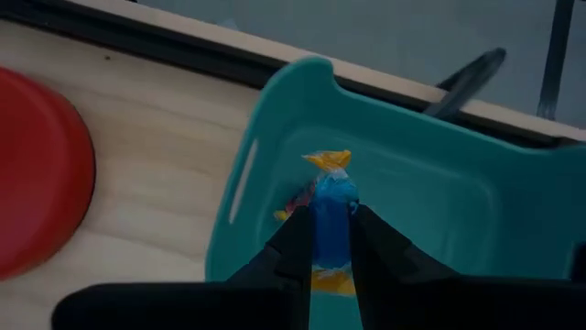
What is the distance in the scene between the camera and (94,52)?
0.730 ft

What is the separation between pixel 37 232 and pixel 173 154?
0.094 metres

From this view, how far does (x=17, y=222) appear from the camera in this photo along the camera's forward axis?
0.599 ft

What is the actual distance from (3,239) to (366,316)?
222 mm

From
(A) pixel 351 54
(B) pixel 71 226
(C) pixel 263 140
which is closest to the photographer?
(C) pixel 263 140

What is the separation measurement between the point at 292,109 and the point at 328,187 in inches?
3.99

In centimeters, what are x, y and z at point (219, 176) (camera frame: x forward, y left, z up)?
(22.0, 5.6, -0.7)

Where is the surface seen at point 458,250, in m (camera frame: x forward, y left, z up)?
(0.222, -0.122, -0.063)

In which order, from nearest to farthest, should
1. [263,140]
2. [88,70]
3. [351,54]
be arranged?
[263,140], [88,70], [351,54]

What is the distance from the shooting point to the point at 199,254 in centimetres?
21.3

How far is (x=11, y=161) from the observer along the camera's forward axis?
0.608 ft

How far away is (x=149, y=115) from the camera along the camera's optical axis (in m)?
0.221

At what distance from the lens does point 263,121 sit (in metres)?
0.157

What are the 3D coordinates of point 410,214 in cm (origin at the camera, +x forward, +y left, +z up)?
(22.2, -8.6, -3.6)

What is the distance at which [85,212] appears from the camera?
0.210m

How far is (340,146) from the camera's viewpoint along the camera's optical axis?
0.223m

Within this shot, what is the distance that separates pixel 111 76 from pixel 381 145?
20.8 cm

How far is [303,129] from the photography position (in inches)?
8.65

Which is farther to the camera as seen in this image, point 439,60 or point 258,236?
point 439,60

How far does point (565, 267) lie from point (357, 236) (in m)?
0.174

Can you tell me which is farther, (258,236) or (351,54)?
(351,54)

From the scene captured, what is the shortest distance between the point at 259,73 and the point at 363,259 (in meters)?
0.165

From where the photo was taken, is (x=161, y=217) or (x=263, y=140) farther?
(x=161, y=217)
